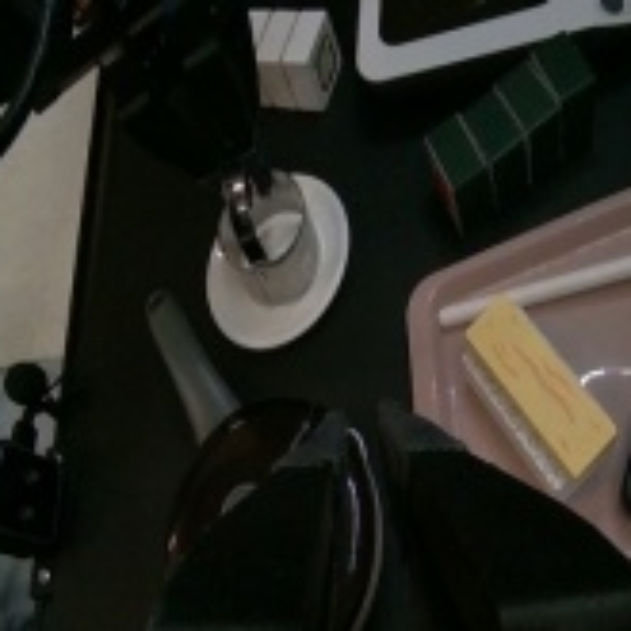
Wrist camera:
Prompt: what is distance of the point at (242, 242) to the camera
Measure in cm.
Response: 35.4 cm from the camera.

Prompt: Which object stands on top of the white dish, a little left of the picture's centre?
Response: A shiny metal cup

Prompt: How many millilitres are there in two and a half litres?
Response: 2,500 millilitres

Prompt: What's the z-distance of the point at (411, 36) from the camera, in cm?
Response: 38.9 cm, roughly.

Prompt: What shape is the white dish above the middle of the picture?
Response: The white dish is round.

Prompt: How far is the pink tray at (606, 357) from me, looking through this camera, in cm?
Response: 29.2 cm from the camera.

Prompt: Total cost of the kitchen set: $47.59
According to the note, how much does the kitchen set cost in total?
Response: $47.59

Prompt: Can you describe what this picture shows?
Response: Various household items and a pink tray sit on a dark tabletop, seen from above past the dark fingers of a gripper.

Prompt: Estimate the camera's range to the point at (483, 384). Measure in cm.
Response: Roughly 29.8 cm from the viewpoint.

